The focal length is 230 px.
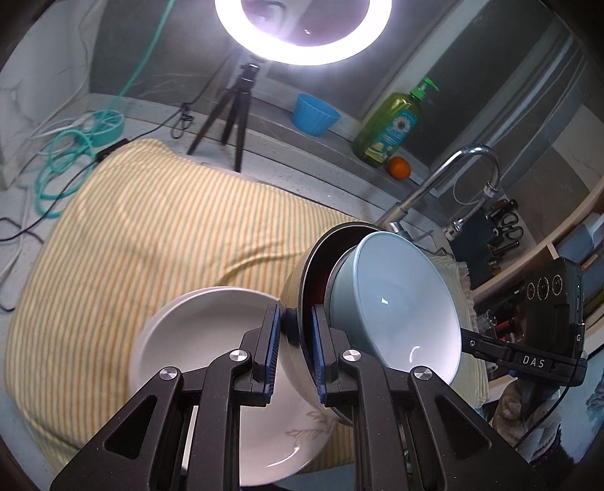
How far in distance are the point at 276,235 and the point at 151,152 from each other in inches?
10.36

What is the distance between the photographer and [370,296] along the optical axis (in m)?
0.13

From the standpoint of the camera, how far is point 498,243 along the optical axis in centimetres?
54.6

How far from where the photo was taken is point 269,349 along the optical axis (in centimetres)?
8.6

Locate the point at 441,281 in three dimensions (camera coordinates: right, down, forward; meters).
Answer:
(0.113, 0.024, 0.157)

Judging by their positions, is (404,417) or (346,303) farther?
(346,303)

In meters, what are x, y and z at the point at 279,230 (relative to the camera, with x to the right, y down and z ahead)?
(-0.029, -0.031, 0.344)

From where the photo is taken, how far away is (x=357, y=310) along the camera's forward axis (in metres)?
0.10

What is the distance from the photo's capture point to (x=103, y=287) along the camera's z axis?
17.9 cm

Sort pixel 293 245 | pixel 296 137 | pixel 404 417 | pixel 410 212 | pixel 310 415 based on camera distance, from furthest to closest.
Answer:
pixel 410 212, pixel 296 137, pixel 293 245, pixel 310 415, pixel 404 417

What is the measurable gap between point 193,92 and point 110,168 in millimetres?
248

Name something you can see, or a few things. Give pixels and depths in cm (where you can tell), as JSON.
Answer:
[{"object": "striped cloth", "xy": [132, 234], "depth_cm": 22.5}, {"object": "faucet", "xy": [430, 181], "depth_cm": 38.8}, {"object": "tripod", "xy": [241, 126], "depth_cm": 35.3}, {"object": "pale blue bowl", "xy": [400, 302], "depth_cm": 14.5}, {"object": "cream outer bowl", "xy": [292, 287]}, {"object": "blue cup", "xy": [315, 113], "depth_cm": 42.7}]

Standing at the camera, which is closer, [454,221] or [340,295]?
[340,295]

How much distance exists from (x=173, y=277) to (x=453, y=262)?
69.0 cm

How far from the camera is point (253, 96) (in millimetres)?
479

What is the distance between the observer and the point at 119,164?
0.26m

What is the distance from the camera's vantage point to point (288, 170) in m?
0.51

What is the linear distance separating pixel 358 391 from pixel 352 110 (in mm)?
654
